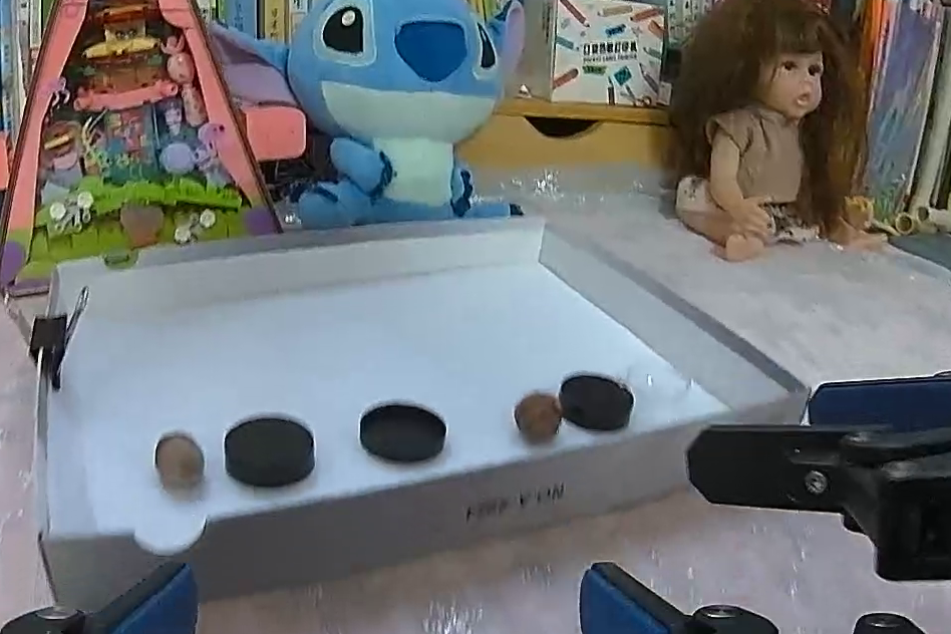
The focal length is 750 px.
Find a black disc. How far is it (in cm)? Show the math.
Location: (267, 450)
Edge pixels: (224, 452), (314, 452)
Apparent size = 314 - 224 = 90 px
True size ~ 3.3 cm
Distance = focal length * true size / apparent size = 750 * 3.3 / 90 = 27.5 cm
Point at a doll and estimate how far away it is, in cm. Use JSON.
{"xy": [768, 119], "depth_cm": 55.5}
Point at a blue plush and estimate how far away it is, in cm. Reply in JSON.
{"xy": [389, 61], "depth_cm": 42.9}
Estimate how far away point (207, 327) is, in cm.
37.4
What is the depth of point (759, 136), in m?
0.561
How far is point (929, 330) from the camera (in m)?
0.446
